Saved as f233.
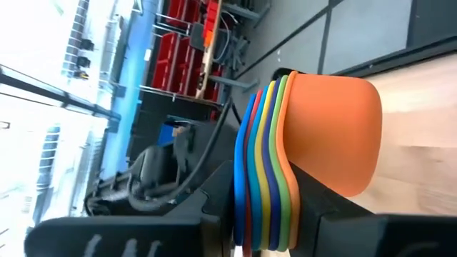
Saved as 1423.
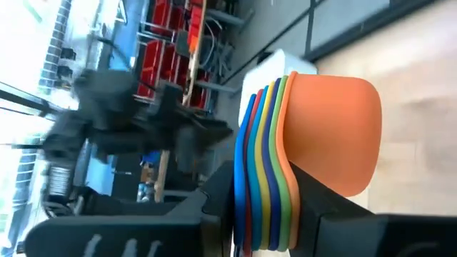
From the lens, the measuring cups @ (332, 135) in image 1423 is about 11 cm away.
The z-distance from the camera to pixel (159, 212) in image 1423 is 53 cm.
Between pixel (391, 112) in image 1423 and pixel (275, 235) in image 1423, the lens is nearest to pixel (275, 235) in image 1423.
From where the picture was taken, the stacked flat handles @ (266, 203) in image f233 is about 7 cm away.
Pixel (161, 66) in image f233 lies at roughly 442 cm from the camera.
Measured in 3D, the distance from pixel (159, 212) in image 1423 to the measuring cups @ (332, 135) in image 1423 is 51 cm.
